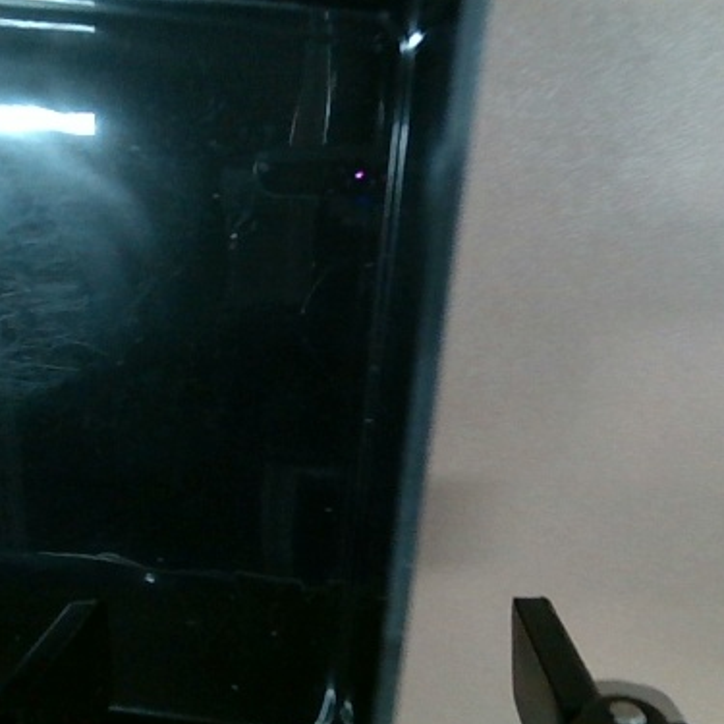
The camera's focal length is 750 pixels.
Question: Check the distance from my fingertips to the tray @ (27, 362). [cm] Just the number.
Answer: 10.6

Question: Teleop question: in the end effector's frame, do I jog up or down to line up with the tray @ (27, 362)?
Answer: up

